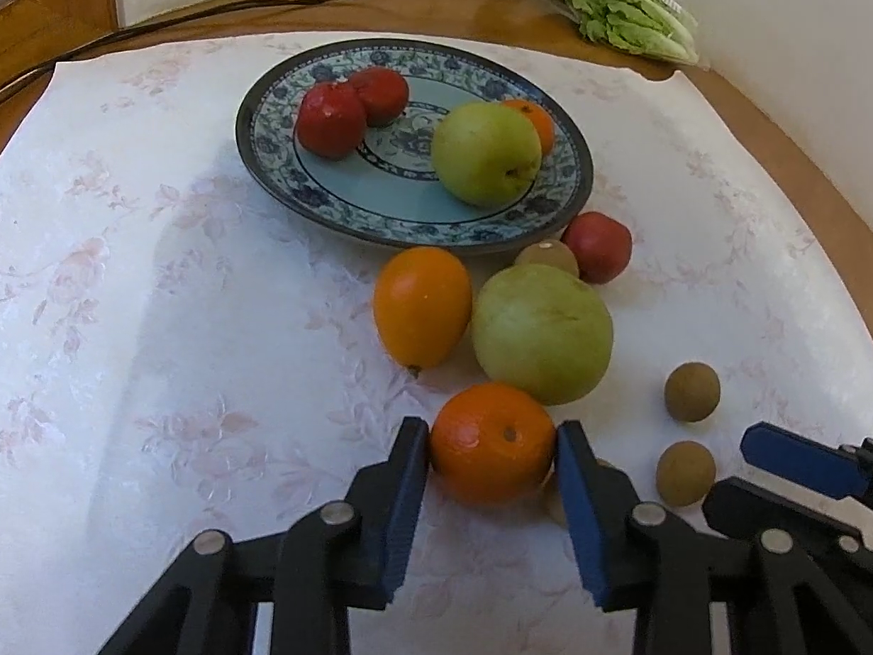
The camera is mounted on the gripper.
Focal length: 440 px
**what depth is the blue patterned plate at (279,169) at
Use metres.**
0.160

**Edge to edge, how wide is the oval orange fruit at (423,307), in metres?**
0.031

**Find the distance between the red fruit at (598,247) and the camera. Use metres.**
0.168

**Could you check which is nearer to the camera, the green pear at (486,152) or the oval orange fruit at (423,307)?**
oval orange fruit

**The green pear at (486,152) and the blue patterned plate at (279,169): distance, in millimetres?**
87

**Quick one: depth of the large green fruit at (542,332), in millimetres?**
120

